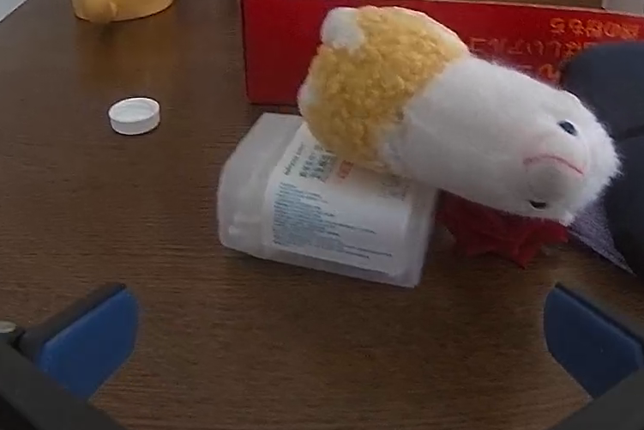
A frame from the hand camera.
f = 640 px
From the camera's view, to reach the white-and-yellow plush toy, which way must the white cap @ 134,116 travel horizontally?
right
is a 9 centimetres opening between the fingers too small for the white-and-yellow plush toy?
no
Direction check: does moving the white cap @ 134,116 to the red flower mean going left or right in the image?
right
In image coordinates, must the white cap @ 134,116 move up or down to reach the red flower?
down
